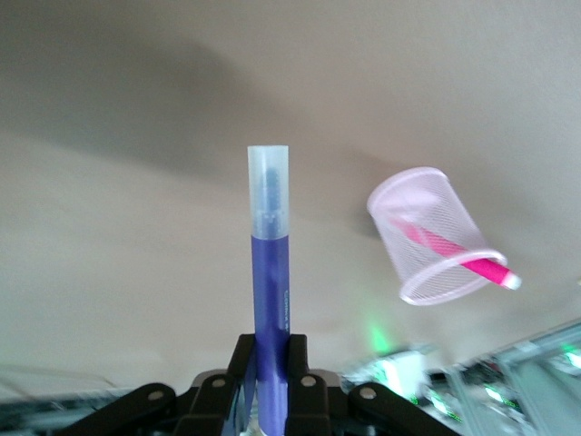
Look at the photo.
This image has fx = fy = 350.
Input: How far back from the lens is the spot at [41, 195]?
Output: 10 inches
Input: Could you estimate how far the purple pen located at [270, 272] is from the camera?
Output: 5 inches
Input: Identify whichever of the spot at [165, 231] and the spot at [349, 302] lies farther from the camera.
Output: the spot at [349, 302]
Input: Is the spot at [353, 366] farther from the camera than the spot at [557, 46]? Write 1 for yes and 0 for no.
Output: 1
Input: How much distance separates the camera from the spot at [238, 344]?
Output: 6 inches
